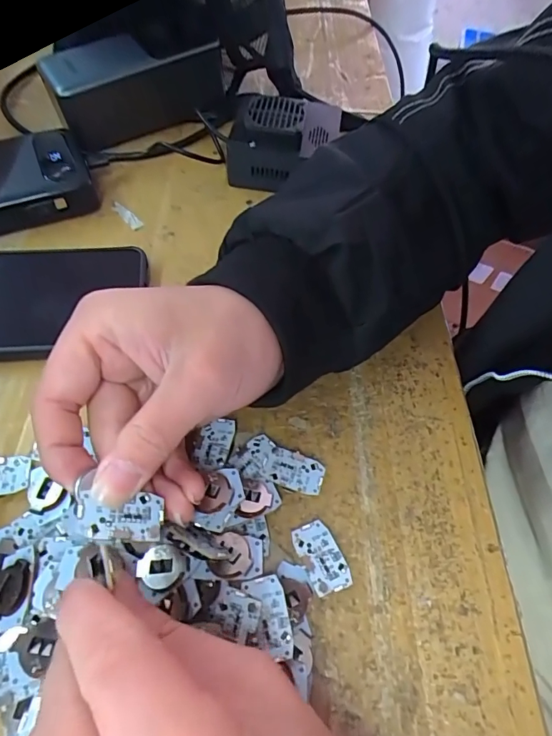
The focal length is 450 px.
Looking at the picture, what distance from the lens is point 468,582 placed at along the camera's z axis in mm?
198

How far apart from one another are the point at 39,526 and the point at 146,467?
71 mm

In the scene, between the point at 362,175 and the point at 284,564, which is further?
the point at 362,175

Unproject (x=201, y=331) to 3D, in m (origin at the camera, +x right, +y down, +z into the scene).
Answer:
(-0.027, -0.013, 0.166)

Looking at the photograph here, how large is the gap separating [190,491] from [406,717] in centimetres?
11.9

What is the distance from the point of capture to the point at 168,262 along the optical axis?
292 millimetres

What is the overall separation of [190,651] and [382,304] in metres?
0.15

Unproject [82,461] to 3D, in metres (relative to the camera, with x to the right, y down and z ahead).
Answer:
(-0.071, 0.035, 0.165)

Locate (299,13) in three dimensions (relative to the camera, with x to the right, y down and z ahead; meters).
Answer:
(0.024, -0.361, 0.459)

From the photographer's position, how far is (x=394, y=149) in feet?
0.83

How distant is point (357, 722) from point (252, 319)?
6.26 inches

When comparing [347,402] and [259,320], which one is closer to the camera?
[259,320]

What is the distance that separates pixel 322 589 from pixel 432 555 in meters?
0.05

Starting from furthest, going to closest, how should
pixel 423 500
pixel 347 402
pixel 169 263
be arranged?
1. pixel 169 263
2. pixel 347 402
3. pixel 423 500

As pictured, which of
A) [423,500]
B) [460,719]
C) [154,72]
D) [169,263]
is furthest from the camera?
[154,72]

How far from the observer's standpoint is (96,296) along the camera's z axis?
17.9 cm

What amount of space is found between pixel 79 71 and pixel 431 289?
0.923 ft

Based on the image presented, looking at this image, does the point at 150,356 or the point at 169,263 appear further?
the point at 169,263

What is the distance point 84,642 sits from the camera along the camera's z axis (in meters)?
0.12

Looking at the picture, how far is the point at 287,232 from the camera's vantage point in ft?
0.67

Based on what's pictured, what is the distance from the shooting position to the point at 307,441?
0.23 m

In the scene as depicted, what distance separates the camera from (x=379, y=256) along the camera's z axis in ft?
0.68

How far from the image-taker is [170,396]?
159mm
